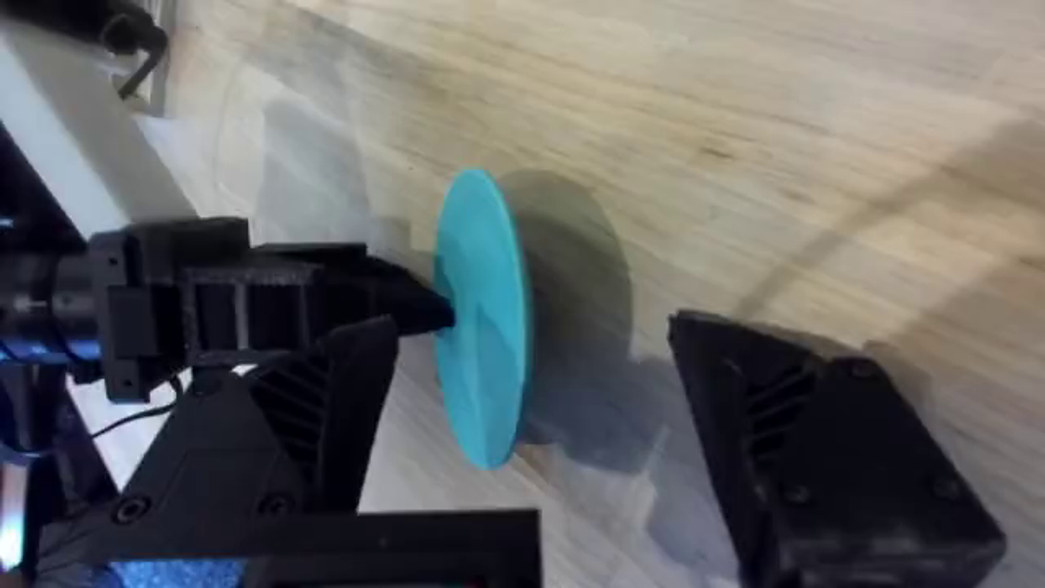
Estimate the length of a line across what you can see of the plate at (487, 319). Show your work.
True span ≈ 11.0 cm
Edges: (479, 170), (486, 469)
Span in the image = √((486 − 479)² + (469 − 170)²) = 299 px
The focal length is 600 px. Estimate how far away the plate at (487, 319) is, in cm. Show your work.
Distance from the camera = focal length × true span ÷ span in the image = 600 × 11.0 ÷ 299 = 22.1 cm
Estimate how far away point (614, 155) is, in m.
0.224
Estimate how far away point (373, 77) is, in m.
0.313
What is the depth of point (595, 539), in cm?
23.5
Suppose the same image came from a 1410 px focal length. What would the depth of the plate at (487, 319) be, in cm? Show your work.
Distance from the camera = focal length × true span ÷ span in the image = 1410 × 11.0 ÷ 299 = 51.9 cm
